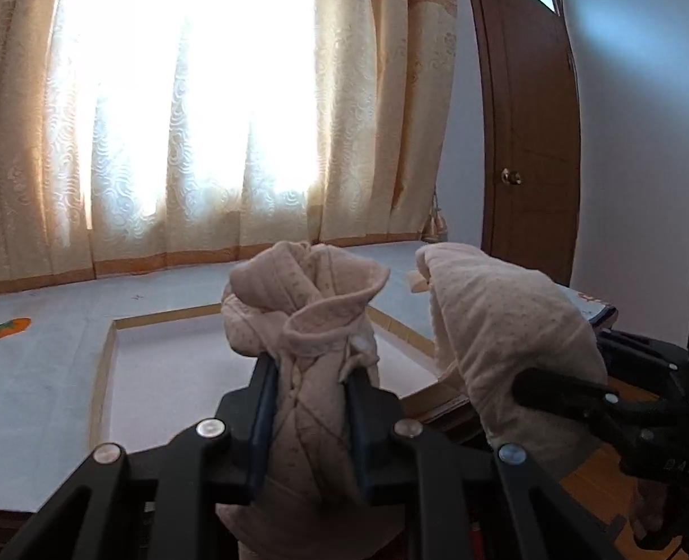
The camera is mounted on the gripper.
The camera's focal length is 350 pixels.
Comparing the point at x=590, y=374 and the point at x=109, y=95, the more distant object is the point at x=109, y=95.
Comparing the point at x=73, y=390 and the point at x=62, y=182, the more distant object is the point at x=62, y=182.
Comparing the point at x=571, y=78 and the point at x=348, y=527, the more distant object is the point at x=571, y=78.
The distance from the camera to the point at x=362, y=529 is 9 cm.
